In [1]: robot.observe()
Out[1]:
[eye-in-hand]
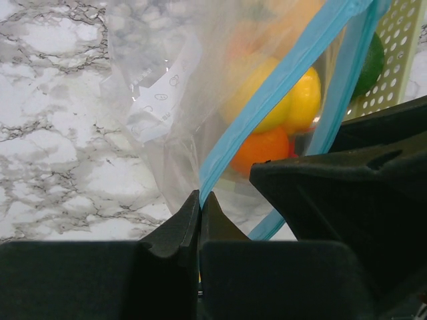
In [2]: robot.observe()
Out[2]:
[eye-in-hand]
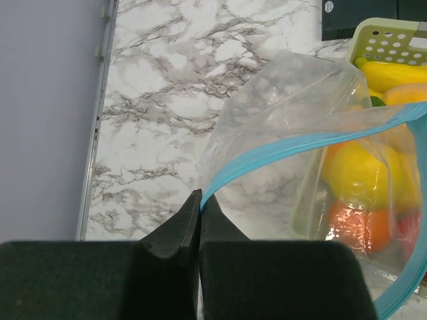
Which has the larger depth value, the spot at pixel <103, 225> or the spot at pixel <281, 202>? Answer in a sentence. The spot at pixel <103, 225>, it's more distant.
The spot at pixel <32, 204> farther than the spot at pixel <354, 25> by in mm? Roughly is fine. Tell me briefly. Looks like 72 millimetres.
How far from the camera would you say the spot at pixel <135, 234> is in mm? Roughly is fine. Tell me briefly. Roughly 467 millimetres.
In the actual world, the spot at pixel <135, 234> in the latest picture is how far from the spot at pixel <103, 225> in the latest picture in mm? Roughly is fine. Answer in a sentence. It's about 73 millimetres.
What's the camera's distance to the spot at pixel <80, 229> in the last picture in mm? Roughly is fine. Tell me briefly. Depth: 525 millimetres.
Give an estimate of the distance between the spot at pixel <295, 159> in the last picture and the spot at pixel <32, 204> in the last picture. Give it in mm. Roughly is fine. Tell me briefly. Best guess: 461 millimetres.
